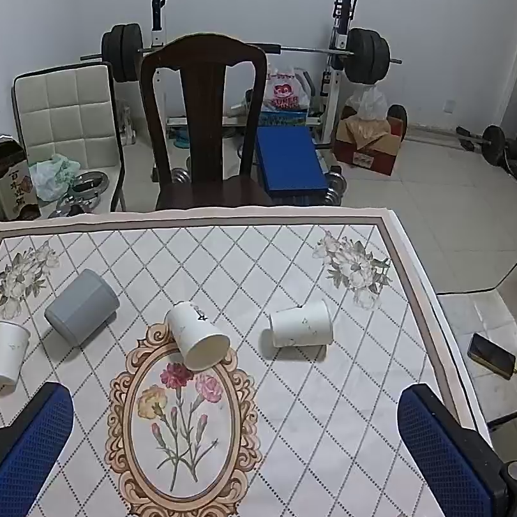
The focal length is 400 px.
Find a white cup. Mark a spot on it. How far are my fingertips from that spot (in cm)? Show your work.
Where the fingertips would meet: pixel (237, 382), depth ≈ 12.9 cm
White cup: pixel (198, 336), depth ≈ 54.1 cm
Ahead = object depth - fingertip depth = 54.1 - 12.9 = 41.2 cm
Right of the fingertips ≈ -5.0 cm
Down from the fingertips ≈ 5.0 cm
Straight-line distance = sqrt(ahead^2 + right^2 + down^2) = sqrt(41.2^2 + (-5.0)^2 + 5.0^2) = 41.8 cm
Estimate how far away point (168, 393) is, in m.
0.553
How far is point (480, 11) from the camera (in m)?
1.805
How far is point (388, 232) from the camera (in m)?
0.790
